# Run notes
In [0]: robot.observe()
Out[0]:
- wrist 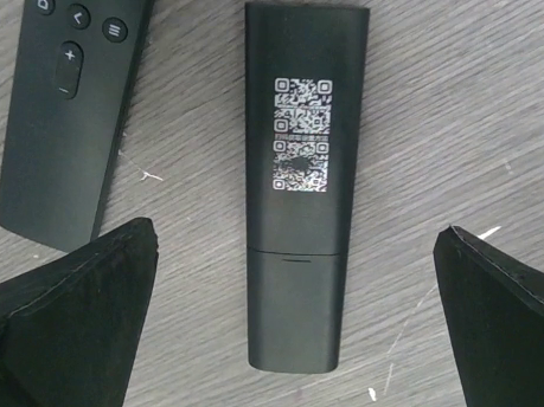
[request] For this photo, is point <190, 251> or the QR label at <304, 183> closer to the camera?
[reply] QR label at <304, 183>
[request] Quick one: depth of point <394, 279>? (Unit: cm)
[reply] 21.4
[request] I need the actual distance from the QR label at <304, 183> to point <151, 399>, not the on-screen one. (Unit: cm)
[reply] 14.6
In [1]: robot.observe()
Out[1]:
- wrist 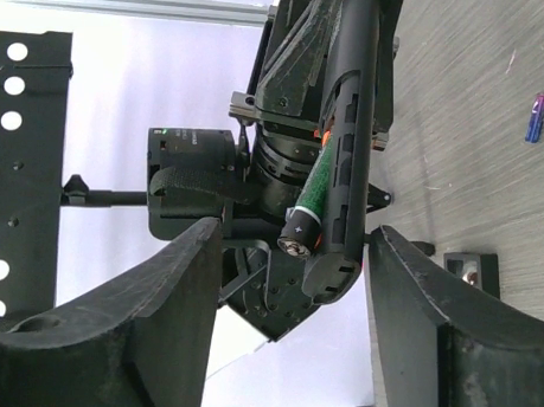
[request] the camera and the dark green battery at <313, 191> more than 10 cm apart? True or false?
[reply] true
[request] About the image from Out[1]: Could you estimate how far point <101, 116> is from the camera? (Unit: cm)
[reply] 89.6
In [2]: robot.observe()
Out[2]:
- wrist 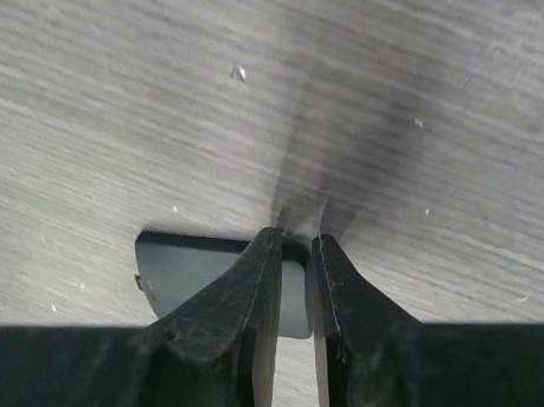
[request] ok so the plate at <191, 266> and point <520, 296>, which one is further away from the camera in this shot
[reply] plate at <191, 266>
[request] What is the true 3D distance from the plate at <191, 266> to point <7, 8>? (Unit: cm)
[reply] 9.0
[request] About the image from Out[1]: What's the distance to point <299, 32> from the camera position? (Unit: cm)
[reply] 21.0
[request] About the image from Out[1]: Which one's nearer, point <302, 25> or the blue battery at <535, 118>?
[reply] point <302, 25>
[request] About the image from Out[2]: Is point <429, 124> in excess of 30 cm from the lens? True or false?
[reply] false
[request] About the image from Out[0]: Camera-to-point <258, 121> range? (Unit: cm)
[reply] 17.3
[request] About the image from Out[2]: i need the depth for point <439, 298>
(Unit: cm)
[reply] 15.5
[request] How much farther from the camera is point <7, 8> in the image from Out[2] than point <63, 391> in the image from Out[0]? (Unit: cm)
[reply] 3.4
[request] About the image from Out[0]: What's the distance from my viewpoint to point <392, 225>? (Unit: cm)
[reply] 20.2
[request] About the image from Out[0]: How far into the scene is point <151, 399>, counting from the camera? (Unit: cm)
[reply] 25.8
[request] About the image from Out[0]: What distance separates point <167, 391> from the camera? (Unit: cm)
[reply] 25.5
